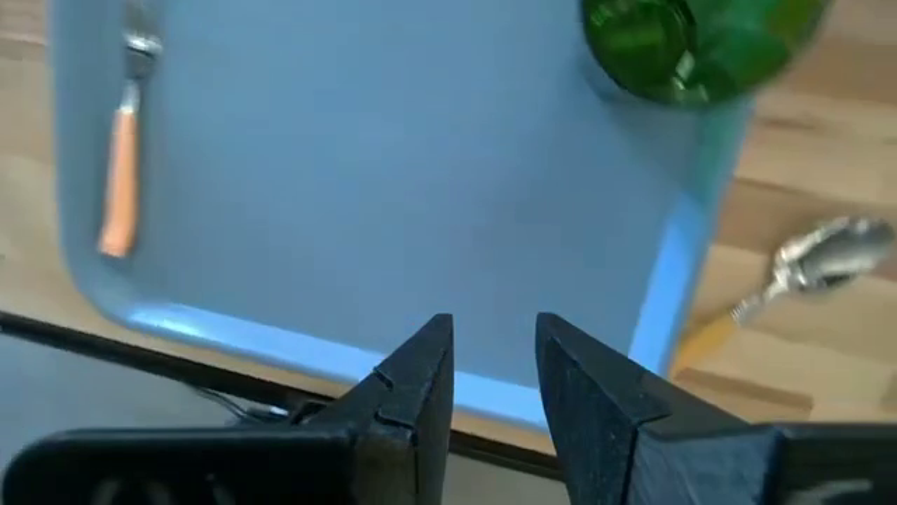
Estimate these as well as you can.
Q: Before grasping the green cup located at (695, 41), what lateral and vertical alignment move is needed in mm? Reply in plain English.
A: For a straight-on approach to the green cup located at (695, 41), shift the end effector 85 millimetres right and 72 millimetres up.
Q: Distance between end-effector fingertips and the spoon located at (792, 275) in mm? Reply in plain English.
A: From the fingertips, the distance to the spoon located at (792, 275) comes to 278 millimetres.
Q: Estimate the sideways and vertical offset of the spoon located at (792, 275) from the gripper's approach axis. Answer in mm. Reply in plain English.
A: The in-plane displacement from the gripper axis to the spoon located at (792, 275) amounts to 208 millimetres right and 61 millimetres down.
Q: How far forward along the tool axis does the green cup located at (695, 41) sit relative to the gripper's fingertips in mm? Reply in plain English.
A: The forward distance from the fingertips along the tool axis to the green cup located at (695, 41) is 103 millimetres.
